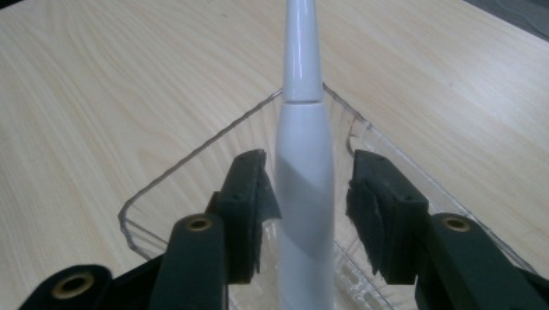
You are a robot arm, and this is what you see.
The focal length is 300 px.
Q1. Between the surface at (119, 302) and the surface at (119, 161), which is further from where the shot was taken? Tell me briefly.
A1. I think the surface at (119, 161).

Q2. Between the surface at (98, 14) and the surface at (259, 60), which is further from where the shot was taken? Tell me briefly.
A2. I think the surface at (98, 14).

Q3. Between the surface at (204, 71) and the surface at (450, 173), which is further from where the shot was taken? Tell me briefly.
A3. I think the surface at (204, 71).

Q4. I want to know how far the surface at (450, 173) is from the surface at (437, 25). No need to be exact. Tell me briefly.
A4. Just about 17 centimeters.

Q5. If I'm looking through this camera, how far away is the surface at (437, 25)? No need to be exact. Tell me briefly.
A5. I'd say 30 centimeters.

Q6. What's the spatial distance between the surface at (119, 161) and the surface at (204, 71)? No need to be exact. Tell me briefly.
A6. Around 11 centimeters, point to point.

